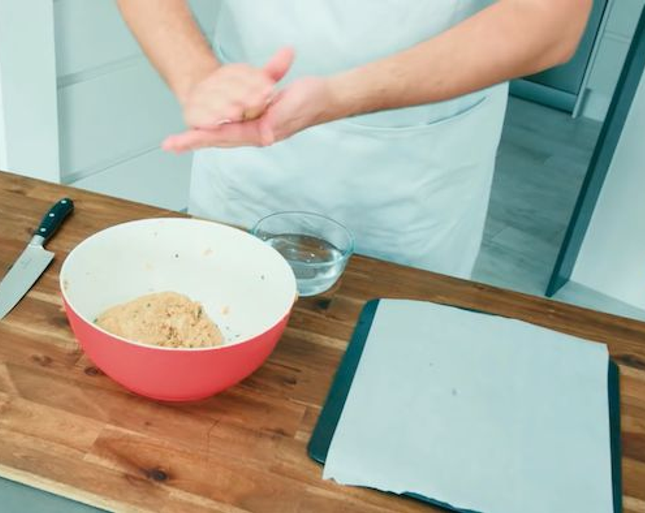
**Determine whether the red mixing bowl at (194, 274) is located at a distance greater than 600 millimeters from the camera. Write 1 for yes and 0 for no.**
1

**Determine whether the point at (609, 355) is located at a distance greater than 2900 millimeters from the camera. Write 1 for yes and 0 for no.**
0

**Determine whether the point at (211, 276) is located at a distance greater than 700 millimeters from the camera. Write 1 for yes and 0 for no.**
1

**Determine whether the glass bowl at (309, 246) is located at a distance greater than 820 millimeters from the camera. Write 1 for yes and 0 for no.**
1

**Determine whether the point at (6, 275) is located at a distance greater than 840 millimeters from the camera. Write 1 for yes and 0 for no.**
1

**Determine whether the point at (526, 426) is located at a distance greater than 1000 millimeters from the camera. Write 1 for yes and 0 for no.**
1

